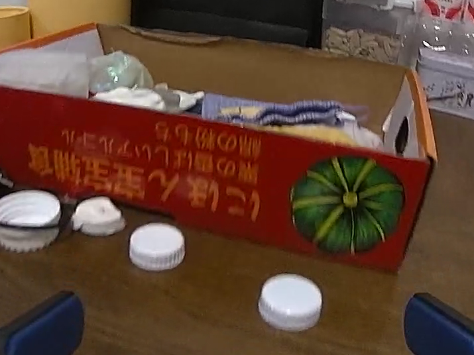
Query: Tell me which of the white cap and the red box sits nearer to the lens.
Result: white cap
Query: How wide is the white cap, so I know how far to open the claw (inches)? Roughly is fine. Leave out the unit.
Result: 1
